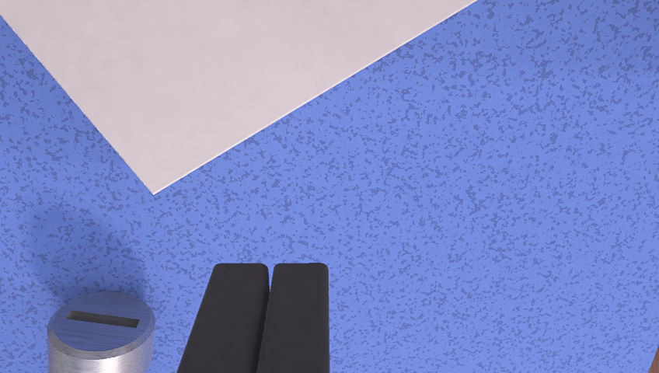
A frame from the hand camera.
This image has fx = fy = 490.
Is the robot's tool lined up with pixel <191, 68>, allowing 2 cm of error? Answer yes or no. No
Is the robot's tool lined up with pixel <291, 52>, allowing 2.6 cm of error? Answer yes or no. No
Is the robot's tool lined up with pixel <546, 108>, allowing 5 cm of error? Answer yes or no. No
Report the depth value at pixel <546, 108>. Somewhere near 18.3 cm.
